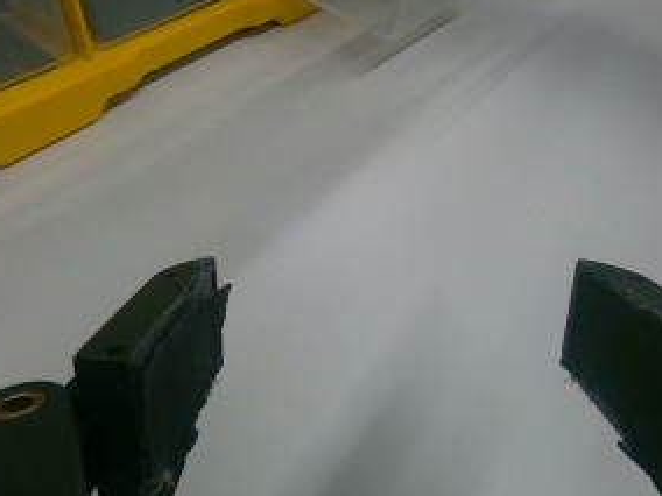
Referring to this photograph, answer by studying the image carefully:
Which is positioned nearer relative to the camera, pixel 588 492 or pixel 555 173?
pixel 588 492

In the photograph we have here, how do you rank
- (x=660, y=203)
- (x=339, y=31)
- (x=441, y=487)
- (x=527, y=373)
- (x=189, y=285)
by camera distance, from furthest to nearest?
(x=339, y=31) > (x=660, y=203) > (x=527, y=373) > (x=441, y=487) > (x=189, y=285)

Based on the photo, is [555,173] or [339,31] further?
[339,31]

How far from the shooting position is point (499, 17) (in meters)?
0.371

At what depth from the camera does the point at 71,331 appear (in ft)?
0.593

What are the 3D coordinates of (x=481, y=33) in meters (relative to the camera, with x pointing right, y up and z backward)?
(0.105, 0.149, -0.350)

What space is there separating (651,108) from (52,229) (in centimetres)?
33.9

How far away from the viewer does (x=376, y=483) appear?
0.512 ft

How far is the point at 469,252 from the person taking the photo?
220 millimetres

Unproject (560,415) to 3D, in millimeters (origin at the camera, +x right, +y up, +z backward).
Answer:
(82, -60, -175)

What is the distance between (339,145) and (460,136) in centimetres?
6.8

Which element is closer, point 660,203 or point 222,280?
point 222,280

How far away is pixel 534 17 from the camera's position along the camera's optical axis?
37.6 cm

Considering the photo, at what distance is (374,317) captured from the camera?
0.195m

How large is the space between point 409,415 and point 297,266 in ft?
0.242

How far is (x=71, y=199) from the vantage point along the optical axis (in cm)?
22.0

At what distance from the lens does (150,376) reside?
7.0cm

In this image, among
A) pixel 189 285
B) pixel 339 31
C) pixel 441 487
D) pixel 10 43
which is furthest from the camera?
pixel 339 31

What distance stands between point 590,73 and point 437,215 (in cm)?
18.7

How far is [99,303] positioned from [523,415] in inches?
6.24

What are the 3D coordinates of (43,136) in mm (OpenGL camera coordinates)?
(-131, 51, -235)

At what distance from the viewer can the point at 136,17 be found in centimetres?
25.8

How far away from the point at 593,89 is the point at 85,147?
0.976 ft
